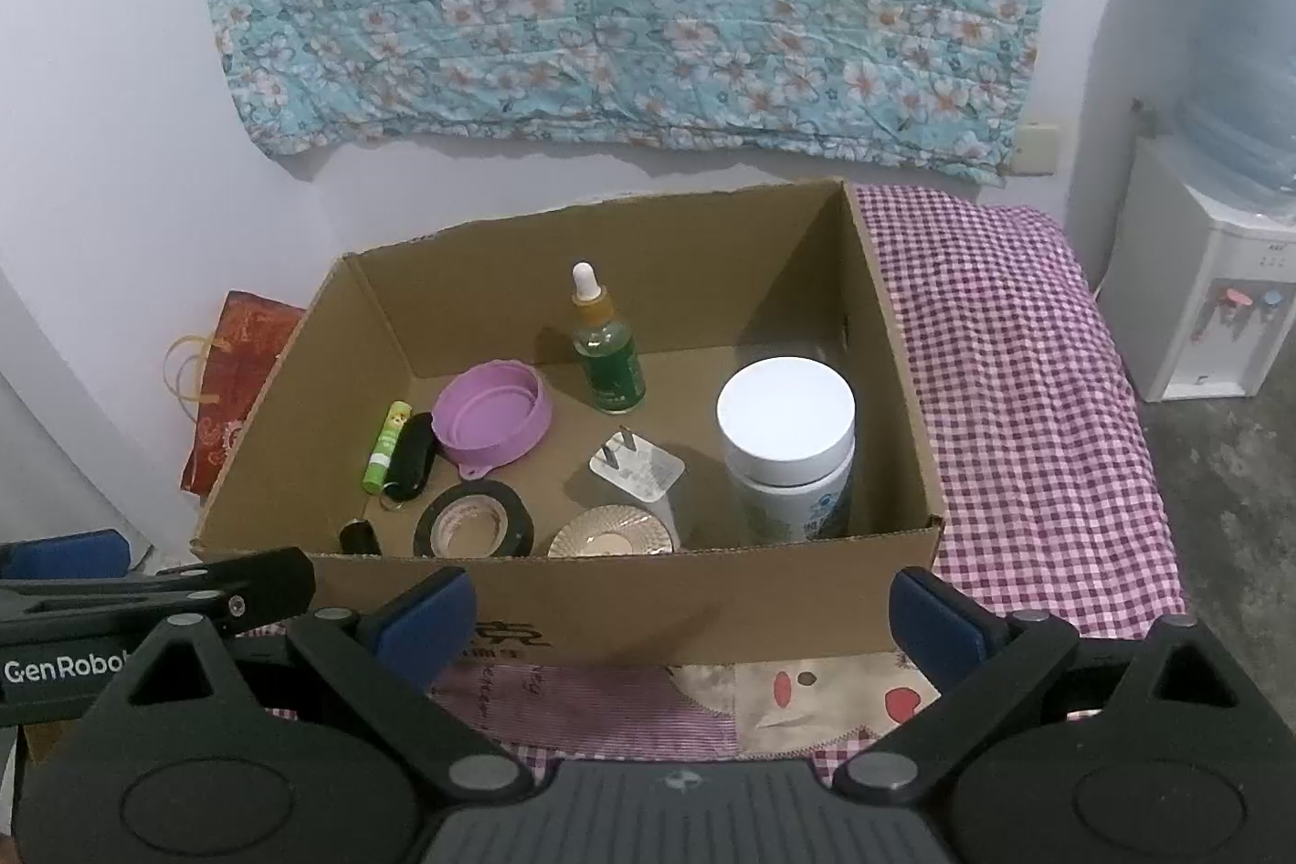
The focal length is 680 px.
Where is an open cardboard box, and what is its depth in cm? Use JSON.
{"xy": [599, 612], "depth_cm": 24.7}
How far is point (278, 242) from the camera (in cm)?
100.7
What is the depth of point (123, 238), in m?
0.67
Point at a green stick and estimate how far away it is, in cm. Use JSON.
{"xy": [387, 446], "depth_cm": 39.8}
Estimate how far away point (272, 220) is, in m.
0.99
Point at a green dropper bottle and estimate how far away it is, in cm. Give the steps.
Pixel: (605, 364)
Edges: (574, 348), (629, 326)
Size in the image = sqrt((629 - 574)^2 + (348 - 326)^2) = 59 px
True size ≈ 3.2 cm
Depth = focal length * true size / size in the image = 680 * 3.2 / 59 = 36.9 cm
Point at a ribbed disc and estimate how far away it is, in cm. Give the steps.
Pixel: (609, 534)
Edges: (557, 533), (666, 528)
Size in the image = sqrt((666 - 557)^2 + (533 - 528)^2) = 109 px
True size ≈ 5.0 cm
Depth = focal length * true size / size in the image = 680 * 5.0 / 109 = 31.2 cm
